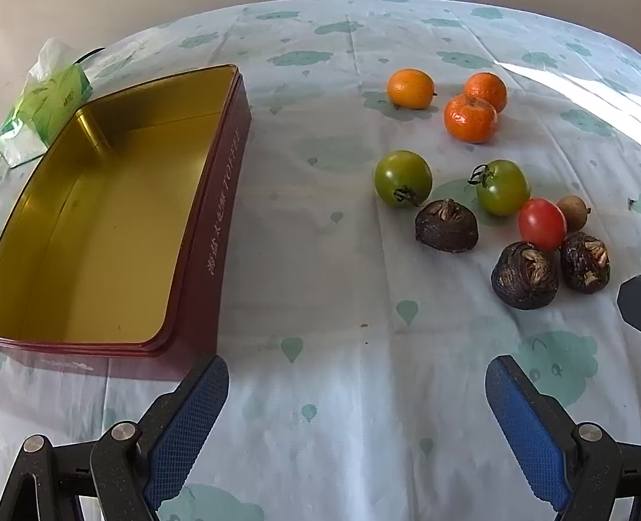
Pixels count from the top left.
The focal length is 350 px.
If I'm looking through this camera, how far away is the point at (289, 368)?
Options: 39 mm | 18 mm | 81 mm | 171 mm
171 mm
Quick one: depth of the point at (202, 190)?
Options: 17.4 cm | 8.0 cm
17.4 cm
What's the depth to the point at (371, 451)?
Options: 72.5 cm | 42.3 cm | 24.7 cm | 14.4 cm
14.4 cm
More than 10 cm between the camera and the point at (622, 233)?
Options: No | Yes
Yes
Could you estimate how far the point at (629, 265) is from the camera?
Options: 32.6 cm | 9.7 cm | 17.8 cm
17.8 cm
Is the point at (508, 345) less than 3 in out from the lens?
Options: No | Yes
No
